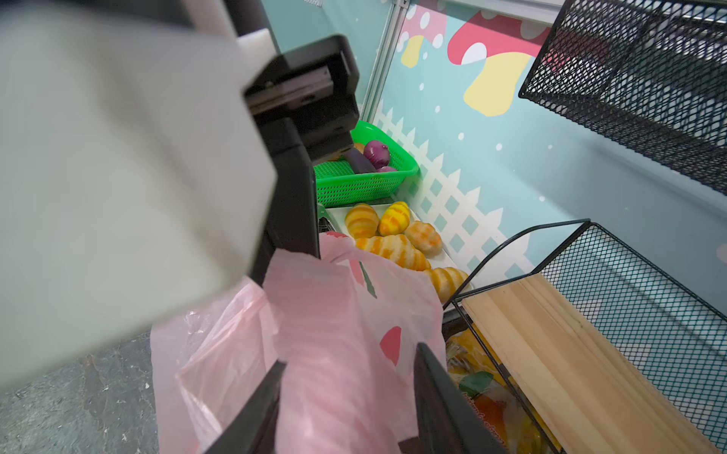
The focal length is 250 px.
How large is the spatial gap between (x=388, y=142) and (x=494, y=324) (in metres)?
0.545

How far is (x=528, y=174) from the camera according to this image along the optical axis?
42.1 cm

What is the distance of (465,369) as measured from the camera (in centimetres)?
29.6

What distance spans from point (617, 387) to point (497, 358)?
0.116 metres

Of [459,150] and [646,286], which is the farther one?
[459,150]

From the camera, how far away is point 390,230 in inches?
21.06

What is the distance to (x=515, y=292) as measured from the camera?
28.6 cm

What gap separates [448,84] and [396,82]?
19.4cm

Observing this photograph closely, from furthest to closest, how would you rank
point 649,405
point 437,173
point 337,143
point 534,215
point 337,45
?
point 437,173
point 534,215
point 649,405
point 337,143
point 337,45

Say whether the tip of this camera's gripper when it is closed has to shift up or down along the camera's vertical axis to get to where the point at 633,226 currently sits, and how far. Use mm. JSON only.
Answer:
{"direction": "up", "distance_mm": 40}

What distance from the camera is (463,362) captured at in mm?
302

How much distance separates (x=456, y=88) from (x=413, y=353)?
562mm

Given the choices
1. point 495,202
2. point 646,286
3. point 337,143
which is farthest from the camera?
point 495,202

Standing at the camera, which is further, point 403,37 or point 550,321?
point 403,37

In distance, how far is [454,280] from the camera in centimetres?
46.1

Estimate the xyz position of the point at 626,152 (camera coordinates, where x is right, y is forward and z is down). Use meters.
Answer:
(0.340, 0.321, -0.076)

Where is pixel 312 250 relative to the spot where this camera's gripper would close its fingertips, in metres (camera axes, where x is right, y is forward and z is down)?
(-0.017, 0.007, -0.038)

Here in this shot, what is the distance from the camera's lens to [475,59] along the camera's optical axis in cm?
49.8

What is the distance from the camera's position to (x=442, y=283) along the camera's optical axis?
0.450m

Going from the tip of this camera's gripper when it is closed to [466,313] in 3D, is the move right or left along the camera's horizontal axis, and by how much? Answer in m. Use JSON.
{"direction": "right", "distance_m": 0.110}

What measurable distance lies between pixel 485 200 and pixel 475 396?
32.8 cm

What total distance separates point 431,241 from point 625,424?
1.103 ft

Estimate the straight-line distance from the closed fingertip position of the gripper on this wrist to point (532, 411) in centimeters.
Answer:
19.9

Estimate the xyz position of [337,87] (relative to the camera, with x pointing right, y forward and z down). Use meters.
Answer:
(-0.008, 0.101, -0.048)

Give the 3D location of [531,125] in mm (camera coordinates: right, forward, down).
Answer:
(285, 415, -140)

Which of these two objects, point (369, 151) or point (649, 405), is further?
point (369, 151)

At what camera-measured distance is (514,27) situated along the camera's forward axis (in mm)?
433
